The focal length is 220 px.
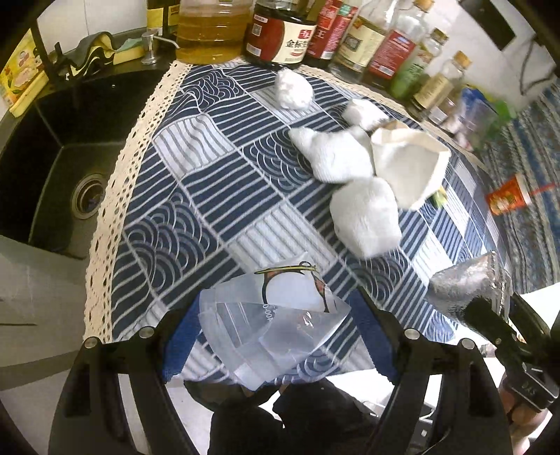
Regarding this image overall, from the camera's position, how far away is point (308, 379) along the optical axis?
0.16 metres

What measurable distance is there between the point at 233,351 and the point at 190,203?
140 millimetres

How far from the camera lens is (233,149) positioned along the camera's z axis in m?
0.21

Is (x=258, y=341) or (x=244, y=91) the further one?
(x=244, y=91)

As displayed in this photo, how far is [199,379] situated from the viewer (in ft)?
0.47

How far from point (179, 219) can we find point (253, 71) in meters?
0.26

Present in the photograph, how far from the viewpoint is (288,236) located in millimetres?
199

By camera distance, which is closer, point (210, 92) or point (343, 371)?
point (343, 371)

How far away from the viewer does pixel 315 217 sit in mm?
212

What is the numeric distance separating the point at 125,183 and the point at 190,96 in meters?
0.14

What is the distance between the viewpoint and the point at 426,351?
0.06 meters

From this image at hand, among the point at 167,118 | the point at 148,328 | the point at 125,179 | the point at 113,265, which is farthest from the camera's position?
the point at 167,118

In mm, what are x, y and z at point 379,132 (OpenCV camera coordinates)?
(106, -109, 196)

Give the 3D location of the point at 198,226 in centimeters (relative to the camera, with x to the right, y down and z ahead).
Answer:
(-7.2, -0.6, 18.0)

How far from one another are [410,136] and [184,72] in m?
0.32

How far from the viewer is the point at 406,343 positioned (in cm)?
6.5

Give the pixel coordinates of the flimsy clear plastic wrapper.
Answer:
(270, 308)

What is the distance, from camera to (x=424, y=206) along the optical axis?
10.46 inches
